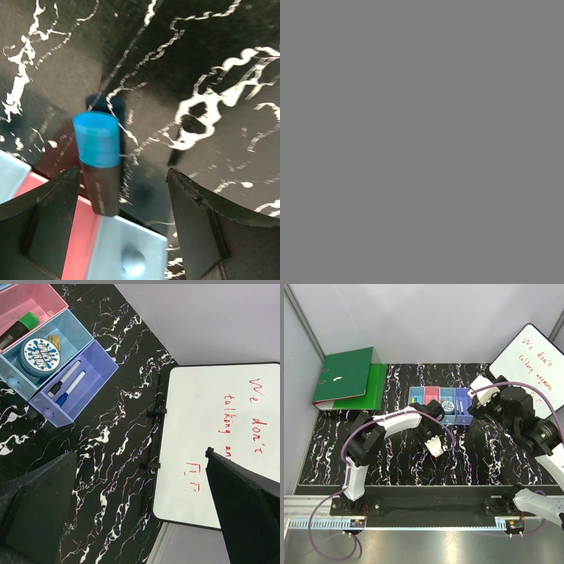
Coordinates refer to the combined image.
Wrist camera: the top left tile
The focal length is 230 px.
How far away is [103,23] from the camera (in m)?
0.10

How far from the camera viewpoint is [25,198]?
0.284ft

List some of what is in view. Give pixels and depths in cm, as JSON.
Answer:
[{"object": "blue cap", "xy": [97, 160], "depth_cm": 13.8}]

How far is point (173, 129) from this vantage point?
0.13 meters

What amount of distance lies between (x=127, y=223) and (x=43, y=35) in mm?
168

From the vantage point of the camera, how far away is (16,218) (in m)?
0.06

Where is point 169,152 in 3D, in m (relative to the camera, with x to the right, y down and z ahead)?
(0.019, 0.008, 0.146)

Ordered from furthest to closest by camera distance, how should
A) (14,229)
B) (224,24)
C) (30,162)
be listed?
(30,162), (224,24), (14,229)

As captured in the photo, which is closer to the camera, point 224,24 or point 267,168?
point 224,24

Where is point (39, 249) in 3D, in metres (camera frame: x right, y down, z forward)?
(-0.036, 0.040, 0.079)

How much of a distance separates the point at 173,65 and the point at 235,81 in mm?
30

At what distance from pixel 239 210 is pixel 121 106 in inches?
3.10

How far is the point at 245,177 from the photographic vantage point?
15.1 centimetres

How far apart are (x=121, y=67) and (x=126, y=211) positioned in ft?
0.45

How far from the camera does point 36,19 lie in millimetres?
103

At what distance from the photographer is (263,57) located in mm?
100

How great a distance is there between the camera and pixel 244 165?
14.4 cm
